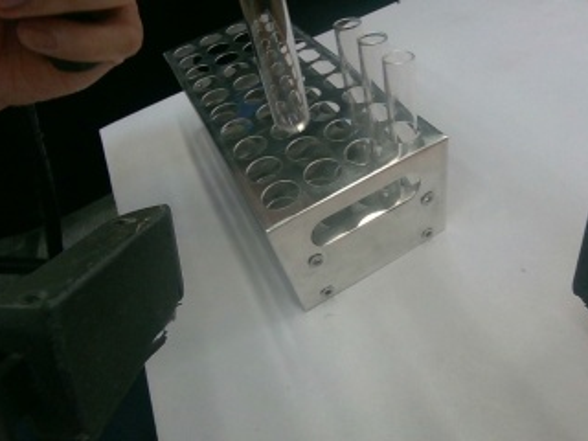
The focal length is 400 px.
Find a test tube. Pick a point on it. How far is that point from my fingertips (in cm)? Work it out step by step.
Where the fingertips would meet: at (380, 243), depth ≈ 11.2 cm
Test tube: at (399, 59), depth ≈ 18.4 cm
Ahead = object depth − fingertip depth = 18.4 − 11.2 = 7.2 cm
Right of the fingertips ≈ 1.5 cm
Down from the fingertips ≈ -8.1 cm
Distance = √(ahead² + right² + down²) = √(7.2² + 1.5² + (-8.1)²) = 10.9 cm
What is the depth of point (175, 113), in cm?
40.8
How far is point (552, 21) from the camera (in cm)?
39.3
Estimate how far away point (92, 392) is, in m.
0.060
